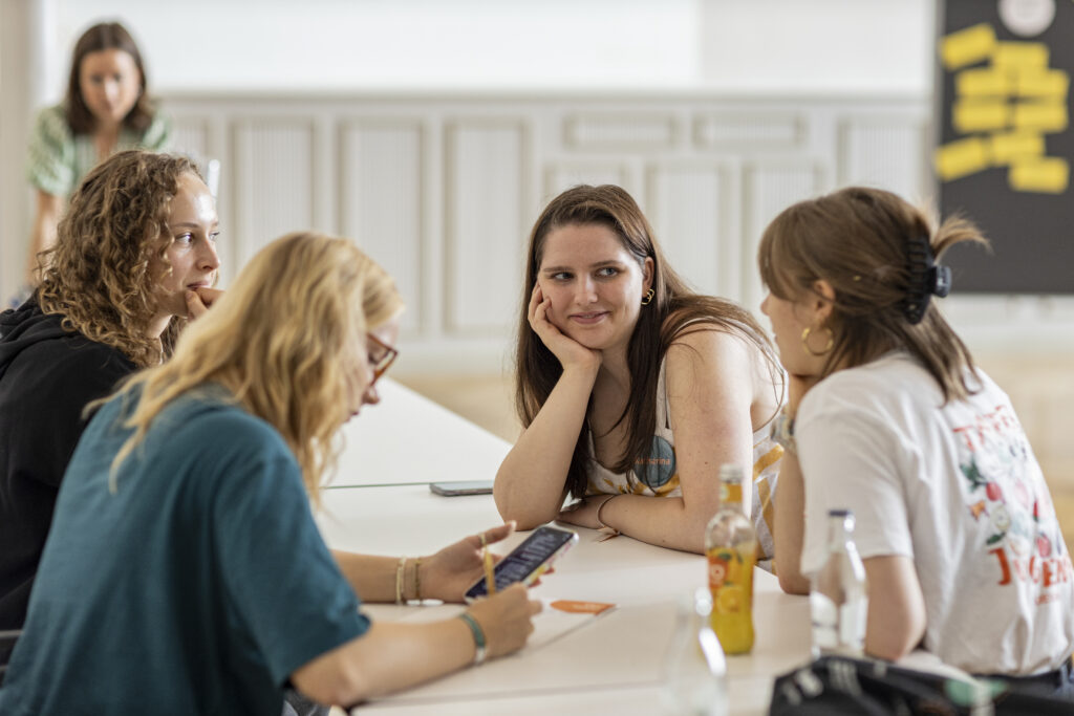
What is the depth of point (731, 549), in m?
3.594
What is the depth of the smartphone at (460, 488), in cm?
446.9
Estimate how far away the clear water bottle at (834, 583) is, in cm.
354.1
